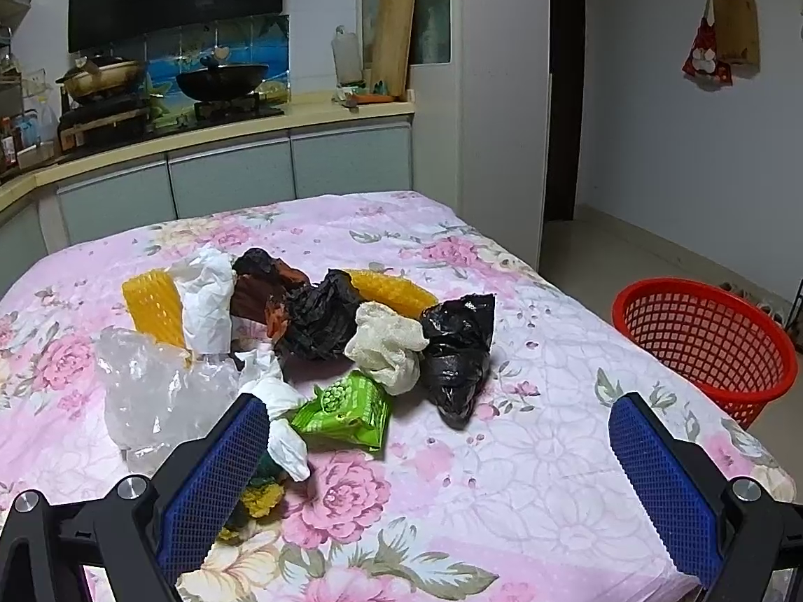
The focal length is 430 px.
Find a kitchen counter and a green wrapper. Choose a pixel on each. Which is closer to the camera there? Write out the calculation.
Kitchen counter: at (157, 151), depth: about 95.8 cm
Green wrapper: at (344, 415), depth: about 22.3 cm
Comparison: 22.3 < 95.8
Closer: green wrapper
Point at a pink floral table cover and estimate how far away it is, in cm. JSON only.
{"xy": [507, 487], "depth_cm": 20.2}
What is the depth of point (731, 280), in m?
1.736
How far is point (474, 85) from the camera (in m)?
1.037
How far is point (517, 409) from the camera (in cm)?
25.7
